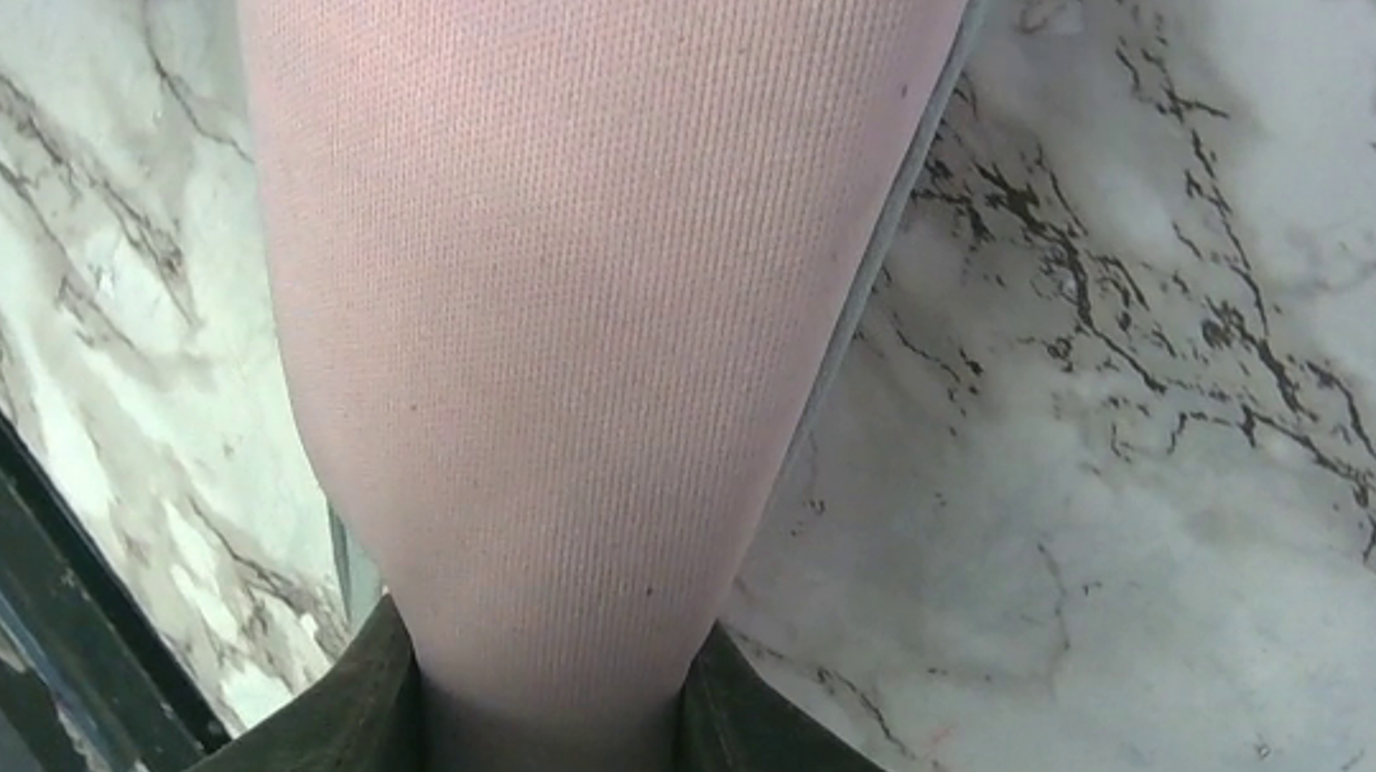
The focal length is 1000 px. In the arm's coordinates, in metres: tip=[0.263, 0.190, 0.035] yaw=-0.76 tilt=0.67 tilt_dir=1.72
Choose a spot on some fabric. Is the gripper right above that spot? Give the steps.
Fabric: at (584, 126)
Going straight down, the gripper lands at: (660, 537)
Offset right in the picture ≈ 0.029 m (measured parallel to the ground, though from here the point appears left of the landing spot)
Offset up in the picture ≈ 0.076 m
Picture right, in the arm's axes = (cos(yaw), sin(yaw)) = (cos(-0.76), sin(-0.76)) = (0.725, -0.689)
Picture up, in the arm's axes = (-sin(yaw), cos(yaw)) = (0.689, 0.725)
Move = offset right × picture right + offset up × picture up = 0.029 × (0.725, -0.689) + 0.076 × (0.689, 0.725) = (0.073, 0.035) m
New position = tip + move = (0.263, 0.190) + (0.073, 0.035) = (0.336, 0.225) m
Distance to move = √(0.073² + 0.035²) = 0.081 m
Lined up (within 0.02 m)? 0.081 ≥ 0.02, so no
